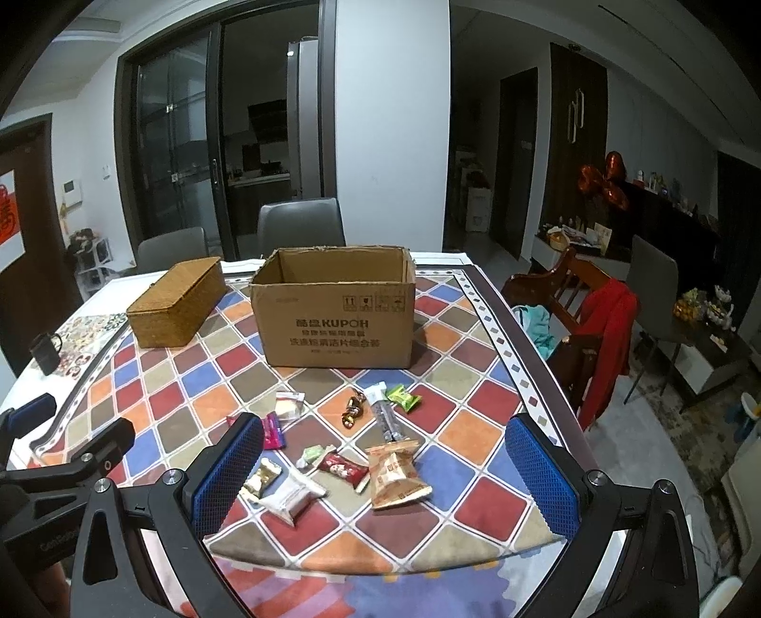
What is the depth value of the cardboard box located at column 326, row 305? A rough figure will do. 15 inches
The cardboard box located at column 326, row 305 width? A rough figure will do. 9 inches
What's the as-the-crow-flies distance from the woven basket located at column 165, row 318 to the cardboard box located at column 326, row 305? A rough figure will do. 14 inches
